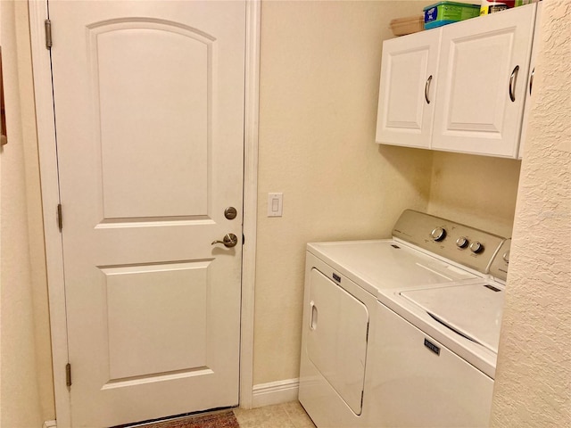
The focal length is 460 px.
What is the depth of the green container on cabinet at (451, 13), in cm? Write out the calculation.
Opposite edges: (423, 20), (480, 5)
True size ≈ 23.4 cm
Size in pixels = √((480 − 423)² + (20 − 5)²) = 59 px
Depth = focal length × true size ÷ size in pixels = 460 × 23.4 ÷ 59 = 182.4 cm
